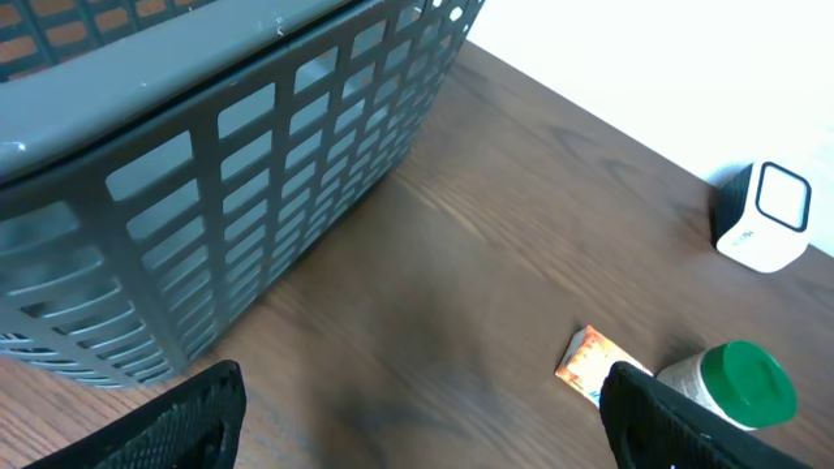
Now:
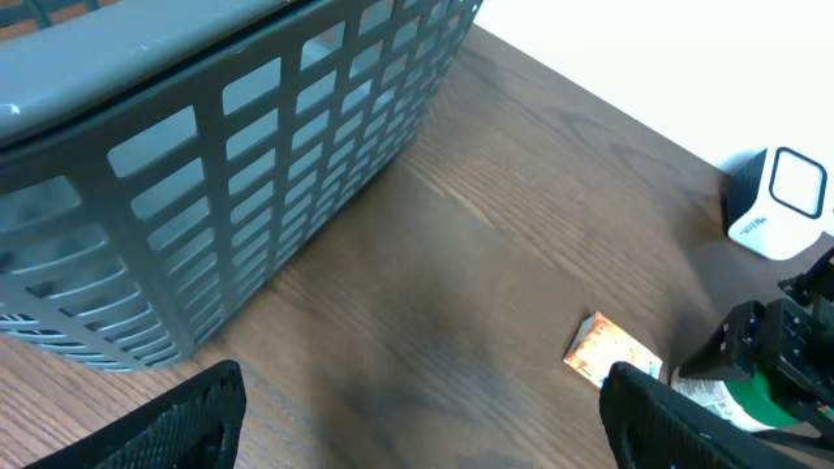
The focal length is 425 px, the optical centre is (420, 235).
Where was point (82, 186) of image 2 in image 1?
[80, 211]
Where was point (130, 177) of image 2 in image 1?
[127, 200]
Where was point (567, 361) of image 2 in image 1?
[559, 374]
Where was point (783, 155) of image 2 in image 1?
[769, 170]
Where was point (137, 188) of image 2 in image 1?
[133, 210]
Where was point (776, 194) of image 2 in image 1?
[762, 208]
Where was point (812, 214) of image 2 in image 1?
[797, 227]
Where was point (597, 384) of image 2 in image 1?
[588, 397]
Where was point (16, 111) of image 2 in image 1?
[22, 148]
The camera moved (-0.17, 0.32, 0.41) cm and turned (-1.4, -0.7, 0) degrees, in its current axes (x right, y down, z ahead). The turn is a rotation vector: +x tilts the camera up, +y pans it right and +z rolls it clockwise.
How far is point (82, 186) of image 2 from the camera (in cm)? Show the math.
Match in image 1: (80, 211)
Lens distortion: small
Without the rotation = (80, 211) rotated by (1.4, 0.7, 0) degrees = (88, 201)
Parallax in y = 201 - 186 = 15 px
Pixels from centre = 201 - 235 = -34 px
Depth = (focal length · move down - pixels from centre · move ahead) / parallax = (425 · 0.32 - (-34) · 0.41) / 15 = (136 - (-13.94)) / 15 = 149.94 / 15 = 10.0 cm
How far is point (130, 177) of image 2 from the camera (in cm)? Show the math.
Match in image 1: (127, 200)
Lens distortion: small
Without the rotation = (127, 200) rotated by (1.4, 0.7, 0) degrees = (134, 190)
Parallax in y = 190 - 177 = 13 px
Pixels from centre = 190 - 235 = -45 px
Depth = (focal length · move down - pixels from centre · move ahead) / parallax = (425 · 0.32 - (-45) · 0.41) / 13 = (136 - (-18.45)) / 13 = 154.45 / 13 = 11.9 cm
